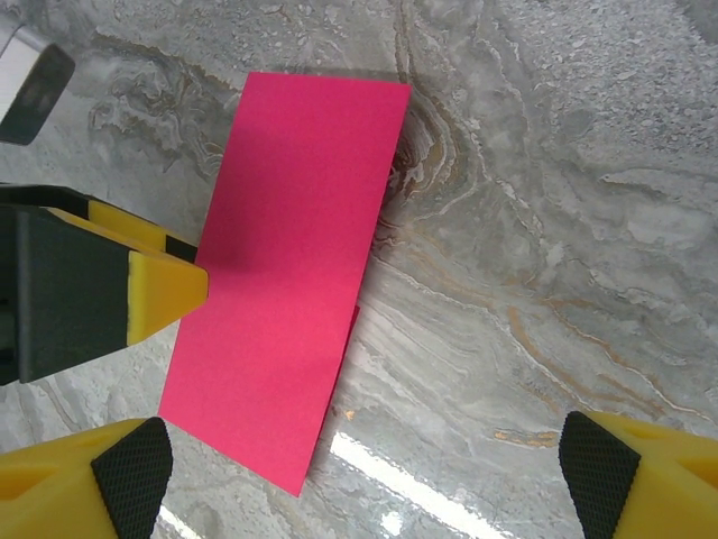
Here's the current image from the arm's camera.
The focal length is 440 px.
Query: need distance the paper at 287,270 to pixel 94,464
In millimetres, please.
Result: Approximately 143 millimetres.
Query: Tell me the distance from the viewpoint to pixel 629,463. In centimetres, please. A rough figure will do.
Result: Depth: 7 centimetres.
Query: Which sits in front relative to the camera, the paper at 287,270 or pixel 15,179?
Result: It's the paper at 287,270.
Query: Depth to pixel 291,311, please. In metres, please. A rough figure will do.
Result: The depth is 0.21 metres.
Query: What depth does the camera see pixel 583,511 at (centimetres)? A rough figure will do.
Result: Estimated at 9 centimetres.
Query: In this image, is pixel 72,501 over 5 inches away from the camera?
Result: No
